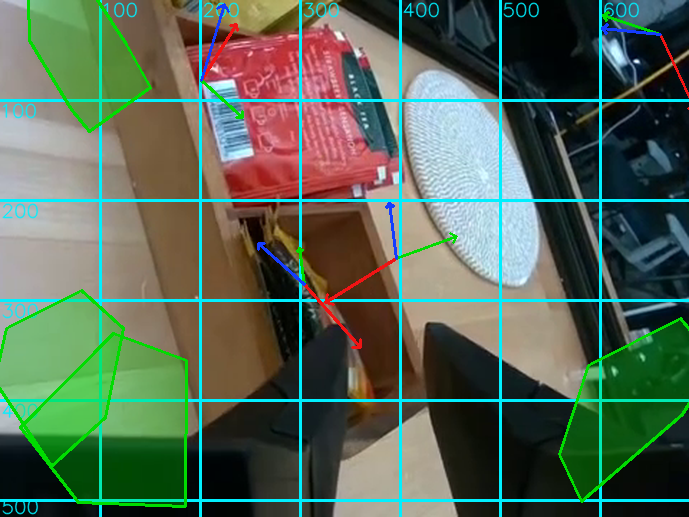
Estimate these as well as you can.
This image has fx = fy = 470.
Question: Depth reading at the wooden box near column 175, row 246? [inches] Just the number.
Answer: 6.8

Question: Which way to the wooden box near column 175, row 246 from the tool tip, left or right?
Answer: left

